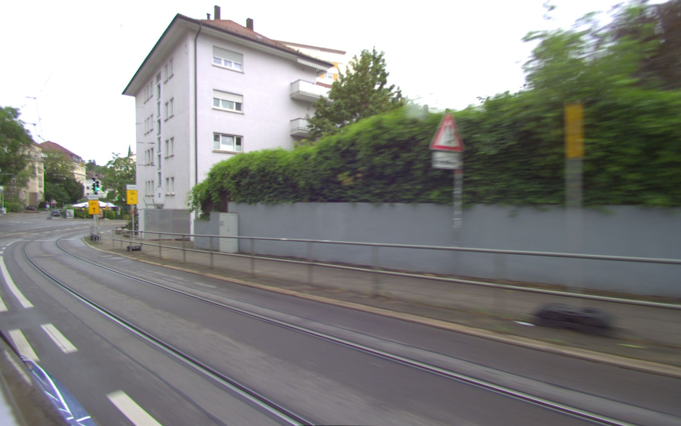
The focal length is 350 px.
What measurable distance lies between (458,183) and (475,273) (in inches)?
71.4

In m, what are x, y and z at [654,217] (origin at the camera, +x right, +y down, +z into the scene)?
(4.85, 0.08, 5.37)

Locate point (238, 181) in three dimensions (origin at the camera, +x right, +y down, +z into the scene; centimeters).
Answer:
(-354, -107, 1295)

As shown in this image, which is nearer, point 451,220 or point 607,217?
point 607,217

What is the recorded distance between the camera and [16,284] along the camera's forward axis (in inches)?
344

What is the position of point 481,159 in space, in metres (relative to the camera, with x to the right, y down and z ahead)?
(2.94, -1.03, 7.10)

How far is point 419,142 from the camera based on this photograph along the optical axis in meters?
7.99

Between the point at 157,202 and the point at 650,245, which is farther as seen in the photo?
the point at 157,202

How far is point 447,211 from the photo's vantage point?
753cm

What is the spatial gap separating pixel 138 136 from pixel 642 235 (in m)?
40.1

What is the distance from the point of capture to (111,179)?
3078 inches

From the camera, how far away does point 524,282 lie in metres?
6.57

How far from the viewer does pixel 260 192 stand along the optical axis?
1202cm

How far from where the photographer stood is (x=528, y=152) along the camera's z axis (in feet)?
21.4

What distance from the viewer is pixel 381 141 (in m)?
8.66

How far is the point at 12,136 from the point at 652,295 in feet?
193

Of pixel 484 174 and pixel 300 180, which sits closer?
pixel 484 174

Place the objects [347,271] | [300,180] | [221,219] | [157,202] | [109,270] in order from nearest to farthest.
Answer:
1. [347,271]
2. [300,180]
3. [109,270]
4. [221,219]
5. [157,202]

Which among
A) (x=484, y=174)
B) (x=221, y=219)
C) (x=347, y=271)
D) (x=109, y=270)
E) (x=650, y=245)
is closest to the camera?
(x=650, y=245)

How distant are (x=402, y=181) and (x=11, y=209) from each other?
99.8 m

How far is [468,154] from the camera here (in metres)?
7.18

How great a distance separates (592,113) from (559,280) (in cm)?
278

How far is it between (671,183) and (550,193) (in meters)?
1.58
